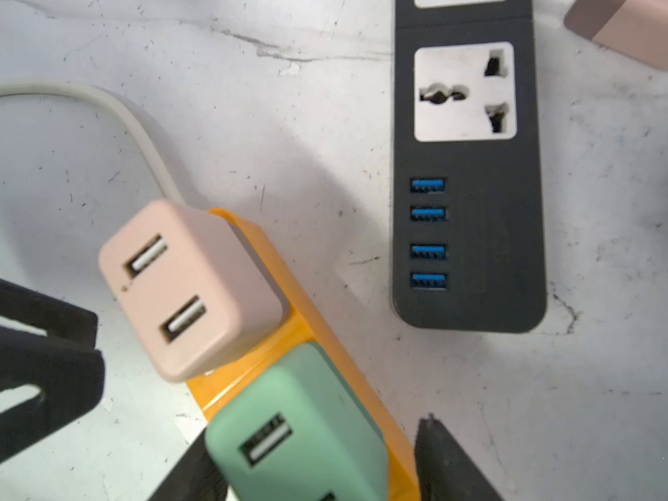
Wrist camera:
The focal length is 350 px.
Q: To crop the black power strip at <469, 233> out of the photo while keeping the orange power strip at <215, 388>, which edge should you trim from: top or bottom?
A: top
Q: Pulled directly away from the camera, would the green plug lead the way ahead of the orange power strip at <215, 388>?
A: no
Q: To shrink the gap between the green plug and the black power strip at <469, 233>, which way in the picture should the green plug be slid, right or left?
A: right
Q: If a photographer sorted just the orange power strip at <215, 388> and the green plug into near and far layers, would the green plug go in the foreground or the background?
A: the foreground
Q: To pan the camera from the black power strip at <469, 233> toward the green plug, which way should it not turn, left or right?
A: right
